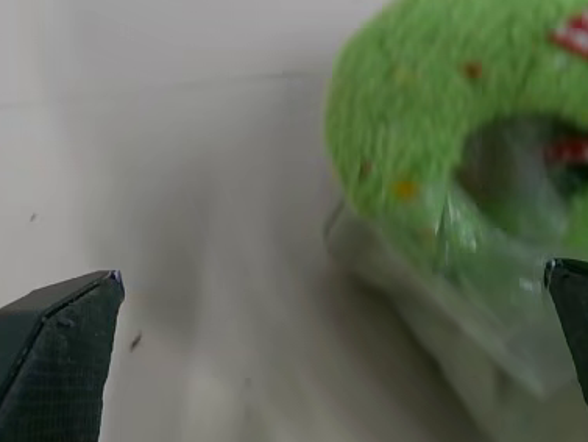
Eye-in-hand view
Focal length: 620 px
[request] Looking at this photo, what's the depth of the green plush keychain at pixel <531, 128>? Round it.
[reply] Around 13 centimeters.
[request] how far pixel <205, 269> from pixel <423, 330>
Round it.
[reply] Around 6 centimeters.
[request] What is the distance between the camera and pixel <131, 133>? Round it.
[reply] Around 19 centimeters.
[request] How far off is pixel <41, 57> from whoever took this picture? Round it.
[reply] Around 20 centimeters.
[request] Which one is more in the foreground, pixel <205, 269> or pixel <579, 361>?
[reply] Pixel <579, 361>.
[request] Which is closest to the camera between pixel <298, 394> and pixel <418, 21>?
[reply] Pixel <418, 21>.
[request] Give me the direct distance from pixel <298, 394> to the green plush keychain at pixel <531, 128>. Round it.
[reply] Around 8 centimeters.
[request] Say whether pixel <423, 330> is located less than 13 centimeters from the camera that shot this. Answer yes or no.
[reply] No.
